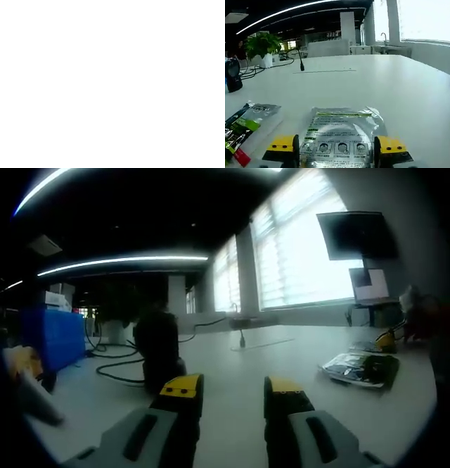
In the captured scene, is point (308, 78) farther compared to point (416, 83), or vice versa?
point (308, 78)

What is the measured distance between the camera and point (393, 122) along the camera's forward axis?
159 mm

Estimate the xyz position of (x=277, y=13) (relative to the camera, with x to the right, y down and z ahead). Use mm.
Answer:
(-2380, -2740, 3377)

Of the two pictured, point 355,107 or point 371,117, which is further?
point 355,107

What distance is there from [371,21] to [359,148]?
472.6cm

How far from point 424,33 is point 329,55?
3.986 feet

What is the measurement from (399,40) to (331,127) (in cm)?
213.5

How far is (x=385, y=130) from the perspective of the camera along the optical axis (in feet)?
0.453

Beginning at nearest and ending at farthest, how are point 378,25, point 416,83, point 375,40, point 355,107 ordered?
point 355,107
point 416,83
point 378,25
point 375,40

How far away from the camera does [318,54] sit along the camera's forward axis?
1.144m

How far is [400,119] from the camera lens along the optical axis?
0.161m

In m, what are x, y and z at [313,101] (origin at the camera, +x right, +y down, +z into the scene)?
(-0.051, 0.038, 0.245)

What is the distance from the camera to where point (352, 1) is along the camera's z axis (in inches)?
141.49

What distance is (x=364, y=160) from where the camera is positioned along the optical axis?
0.093m

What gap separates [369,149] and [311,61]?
728mm

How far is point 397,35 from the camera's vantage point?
69.31 inches

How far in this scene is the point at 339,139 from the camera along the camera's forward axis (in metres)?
0.125

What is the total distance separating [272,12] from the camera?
323.9 cm

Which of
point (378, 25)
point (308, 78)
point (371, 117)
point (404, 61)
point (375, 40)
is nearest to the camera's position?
point (371, 117)

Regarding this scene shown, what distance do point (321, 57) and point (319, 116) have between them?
2.696 feet

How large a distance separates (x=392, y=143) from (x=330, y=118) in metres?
0.108

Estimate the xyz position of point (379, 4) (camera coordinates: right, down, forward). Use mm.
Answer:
(1266, -2443, 2722)

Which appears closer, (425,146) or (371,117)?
(425,146)
